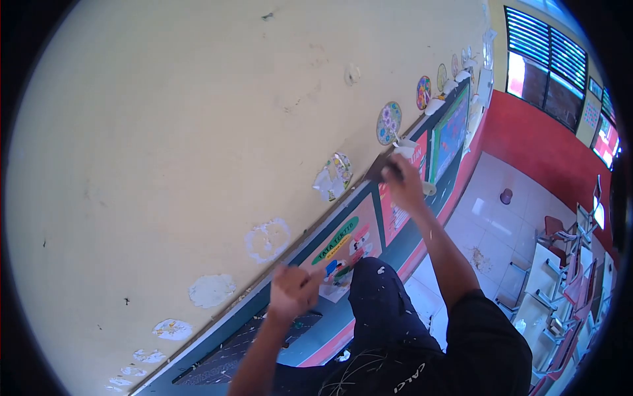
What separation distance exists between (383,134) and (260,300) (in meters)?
0.509

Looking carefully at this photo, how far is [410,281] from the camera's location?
2162 millimetres

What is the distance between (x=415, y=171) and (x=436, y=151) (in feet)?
1.664

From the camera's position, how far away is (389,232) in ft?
2.627

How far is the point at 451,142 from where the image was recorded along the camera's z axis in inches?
32.24

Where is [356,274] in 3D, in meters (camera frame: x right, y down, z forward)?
(0.140, 0.247, 0.667)

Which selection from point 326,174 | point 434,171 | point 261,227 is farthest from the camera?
point 434,171

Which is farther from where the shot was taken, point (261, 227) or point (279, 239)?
point (279, 239)

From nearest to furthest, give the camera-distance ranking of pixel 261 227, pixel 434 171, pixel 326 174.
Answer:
pixel 261 227 < pixel 326 174 < pixel 434 171

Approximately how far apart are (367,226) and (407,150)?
0.863 feet

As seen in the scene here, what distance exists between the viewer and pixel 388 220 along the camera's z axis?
0.728 meters

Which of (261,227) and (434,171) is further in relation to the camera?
(434,171)

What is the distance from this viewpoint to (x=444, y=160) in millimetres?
850

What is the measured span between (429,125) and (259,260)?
0.683 metres

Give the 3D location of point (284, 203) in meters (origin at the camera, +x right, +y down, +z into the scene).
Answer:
(-0.058, 0.001, 0.368)

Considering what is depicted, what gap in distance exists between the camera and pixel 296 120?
0.300 meters

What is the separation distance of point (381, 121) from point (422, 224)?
255 mm

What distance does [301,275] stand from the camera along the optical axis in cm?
34.0

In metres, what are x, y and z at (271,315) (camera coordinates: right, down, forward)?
(-0.088, 0.218, 0.344)

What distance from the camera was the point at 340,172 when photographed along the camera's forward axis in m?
0.428

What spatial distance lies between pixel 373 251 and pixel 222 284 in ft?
1.891

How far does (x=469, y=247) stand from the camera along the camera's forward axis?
2068 millimetres

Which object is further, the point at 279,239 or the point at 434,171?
the point at 434,171
